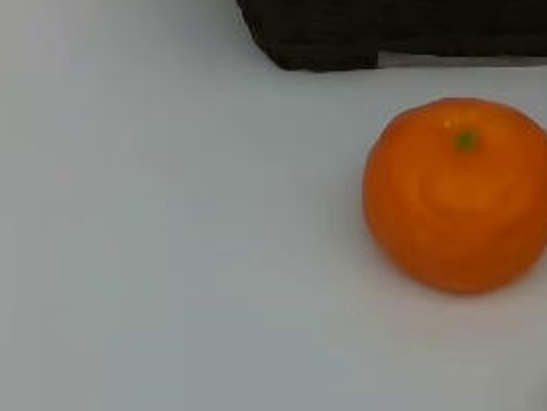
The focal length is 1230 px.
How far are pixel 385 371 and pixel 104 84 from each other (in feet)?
0.571

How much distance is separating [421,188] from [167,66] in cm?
14.3

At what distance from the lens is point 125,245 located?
17.67 inches

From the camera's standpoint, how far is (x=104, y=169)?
47.3 centimetres

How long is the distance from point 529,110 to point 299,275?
0.124 metres

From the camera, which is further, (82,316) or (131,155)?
(131,155)

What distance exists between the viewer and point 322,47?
1.637 ft

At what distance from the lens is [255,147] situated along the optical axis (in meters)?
0.481

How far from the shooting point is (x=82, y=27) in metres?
0.527

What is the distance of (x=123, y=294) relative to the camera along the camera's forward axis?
17.09 inches

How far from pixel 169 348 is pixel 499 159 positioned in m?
0.129

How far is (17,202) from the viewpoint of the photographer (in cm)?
46.3

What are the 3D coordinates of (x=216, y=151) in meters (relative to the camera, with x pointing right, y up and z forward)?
(-0.022, 0.021, 0.479)

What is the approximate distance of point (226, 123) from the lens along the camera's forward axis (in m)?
0.490

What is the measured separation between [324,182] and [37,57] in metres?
0.134

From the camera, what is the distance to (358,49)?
1.644ft

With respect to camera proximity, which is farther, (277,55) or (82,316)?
(277,55)

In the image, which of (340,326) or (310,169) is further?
(310,169)

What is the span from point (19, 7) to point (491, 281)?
0.240 m

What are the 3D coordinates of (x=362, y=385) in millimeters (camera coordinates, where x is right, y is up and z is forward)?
(30, -60, 408)

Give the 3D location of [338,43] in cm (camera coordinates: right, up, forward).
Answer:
(2.6, 6.4, 49.7)
